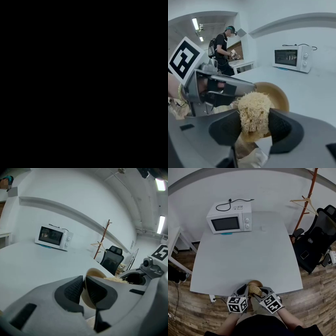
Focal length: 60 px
How much distance separates the camera from the spot at pixel <287, 75>? Report lengths in metres.
Answer:
It's 0.480 m away.
The spot at pixel <270, 119> is how far from the camera? Report lengths in metres.
Answer:
Roughly 0.085 m.
What's farther from the viewpoint: the spot at pixel <245, 118> or the spot at pixel <283, 58>?
Answer:
The spot at pixel <283, 58> is further away.
dist the spot at pixel <270, 119> to the spot at pixel <287, 75>? Report lengths in metres.
Answer:
Roughly 0.500 m in a straight line.
Depth to the spot at pixel <237, 41>, please. Report lengths in metres.
Answer:
That's 1.897 m.
Which has the lower depth value, the spot at pixel <283, 59> or the spot at pixel <214, 86>?
Answer:
It looks like the spot at pixel <214, 86> is nearer.
The spot at pixel <237, 41> from the spot at pixel <214, 86>, distance? Report lengths in metres.
Answer:
Looks like 2.421 m.
